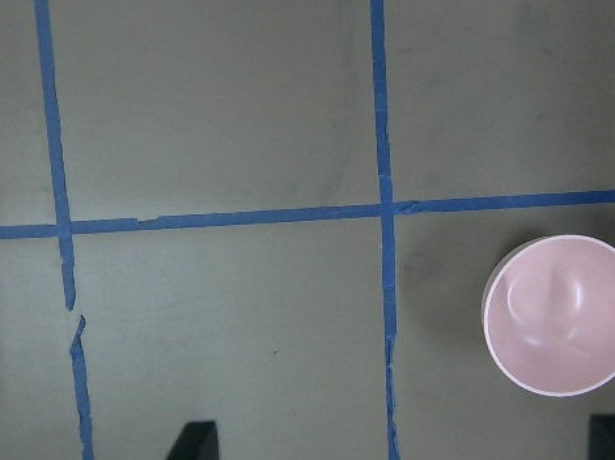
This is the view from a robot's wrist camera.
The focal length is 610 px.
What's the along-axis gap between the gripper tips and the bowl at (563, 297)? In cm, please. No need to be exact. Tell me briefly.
About 32 cm along the axis.

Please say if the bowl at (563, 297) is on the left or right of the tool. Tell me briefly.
Right!

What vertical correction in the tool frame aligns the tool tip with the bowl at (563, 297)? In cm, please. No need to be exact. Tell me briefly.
Move 4 cm down.

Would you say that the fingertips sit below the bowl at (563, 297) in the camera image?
Yes.

